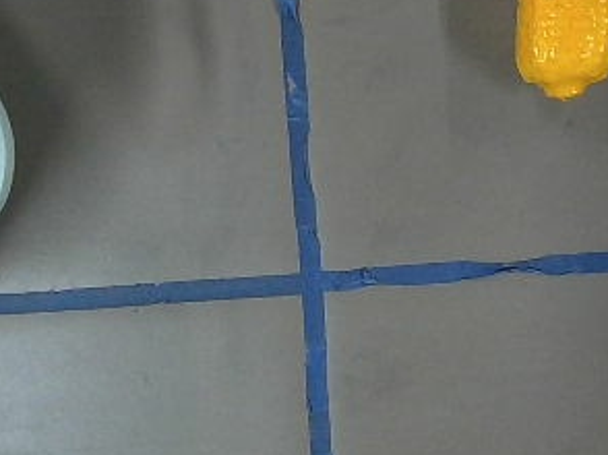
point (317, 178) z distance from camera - 44 centimetres
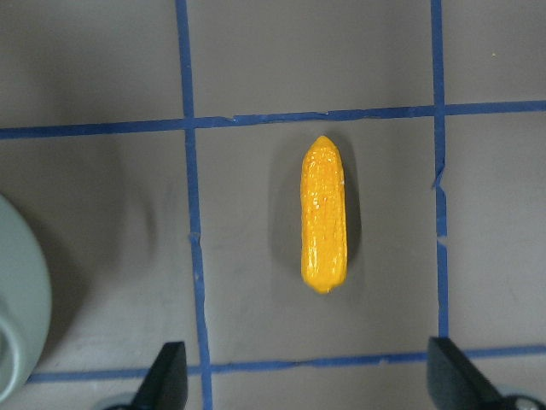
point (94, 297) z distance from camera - 38 centimetres
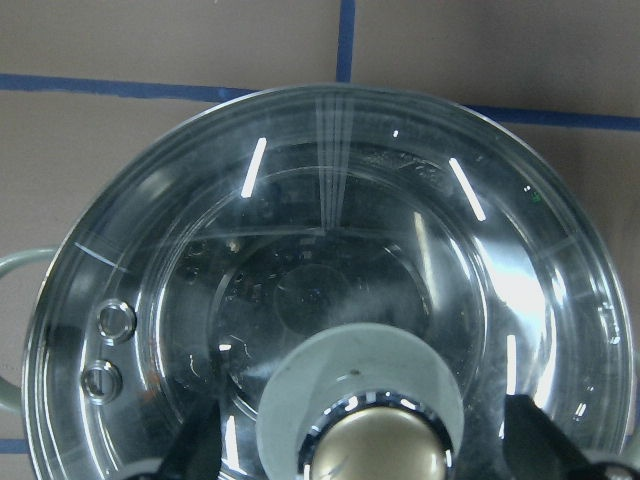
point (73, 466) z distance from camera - 18 centimetres
